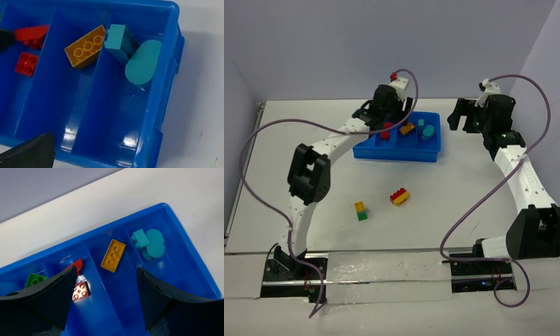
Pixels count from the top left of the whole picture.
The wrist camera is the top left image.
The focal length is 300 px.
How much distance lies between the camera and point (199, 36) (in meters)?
0.402

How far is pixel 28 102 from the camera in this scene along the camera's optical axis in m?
0.397

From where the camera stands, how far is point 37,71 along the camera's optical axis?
404 mm

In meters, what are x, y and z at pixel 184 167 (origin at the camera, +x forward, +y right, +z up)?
(0.359, 0.089, -0.103)

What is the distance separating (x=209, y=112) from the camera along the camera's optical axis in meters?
0.368

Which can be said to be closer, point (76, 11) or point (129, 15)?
point (129, 15)

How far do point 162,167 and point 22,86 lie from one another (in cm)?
24.4

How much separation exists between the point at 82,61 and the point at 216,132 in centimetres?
20.0

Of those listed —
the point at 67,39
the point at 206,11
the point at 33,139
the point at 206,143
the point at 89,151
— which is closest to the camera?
the point at 33,139

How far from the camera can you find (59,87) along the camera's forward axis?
1.474ft

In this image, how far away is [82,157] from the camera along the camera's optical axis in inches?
12.60

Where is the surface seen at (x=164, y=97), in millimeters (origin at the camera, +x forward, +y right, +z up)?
(322, 56, -15)

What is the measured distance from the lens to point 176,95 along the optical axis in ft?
1.279

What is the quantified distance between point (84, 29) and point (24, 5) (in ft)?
0.287

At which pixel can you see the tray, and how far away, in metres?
(140,151), 0.300 metres

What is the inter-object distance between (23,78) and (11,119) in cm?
6.4

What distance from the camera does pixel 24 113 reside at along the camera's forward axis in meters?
0.395

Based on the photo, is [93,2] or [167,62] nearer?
[167,62]
